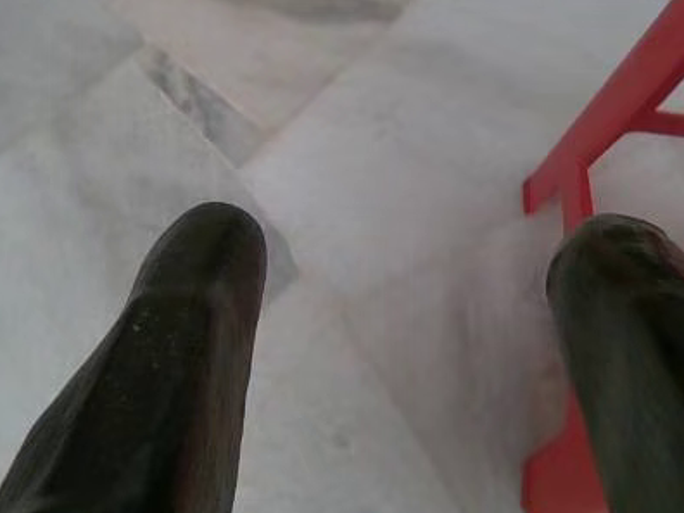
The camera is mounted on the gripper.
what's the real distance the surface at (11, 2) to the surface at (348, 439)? Around 63.2 cm.
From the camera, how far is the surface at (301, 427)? The depth is 61.0 cm.
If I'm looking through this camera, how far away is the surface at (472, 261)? The depth is 66.7 cm.
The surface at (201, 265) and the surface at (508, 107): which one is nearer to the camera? Looks like the surface at (201, 265).
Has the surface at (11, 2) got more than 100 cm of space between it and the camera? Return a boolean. False
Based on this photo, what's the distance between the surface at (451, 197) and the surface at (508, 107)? It comes to 12.9 cm.
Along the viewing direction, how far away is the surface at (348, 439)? 60.6 cm or so.
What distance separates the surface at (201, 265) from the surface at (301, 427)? Straight line: 55.0 cm.
